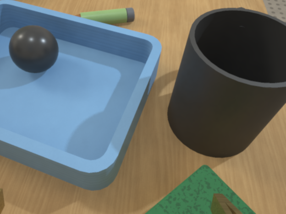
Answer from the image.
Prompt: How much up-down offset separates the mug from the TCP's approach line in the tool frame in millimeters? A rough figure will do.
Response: 34 up

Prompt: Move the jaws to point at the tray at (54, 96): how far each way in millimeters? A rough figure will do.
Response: 51 left, 7 up

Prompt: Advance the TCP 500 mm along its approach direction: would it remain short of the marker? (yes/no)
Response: no

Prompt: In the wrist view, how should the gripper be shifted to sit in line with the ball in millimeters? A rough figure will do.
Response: 65 left, 49 up

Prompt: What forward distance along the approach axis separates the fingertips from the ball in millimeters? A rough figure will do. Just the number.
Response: 119

